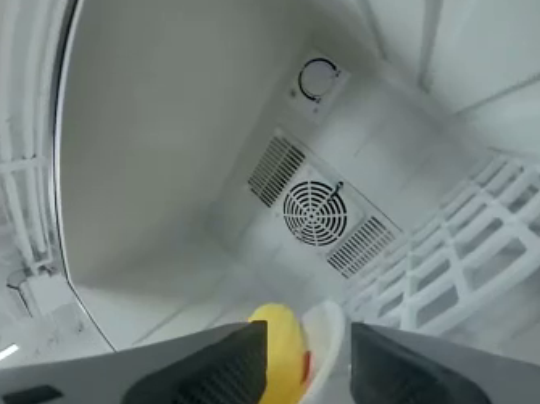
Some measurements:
**Question:** Tell me if the round fan grille would slide into a 0.2 m opening without touching the sides. Answer yes or no.
**Answer:** yes

**Question:** At what distance from the camera does the round fan grille appear? Measure in m. Tell me briefly.
**Answer:** Around 0.28 m.

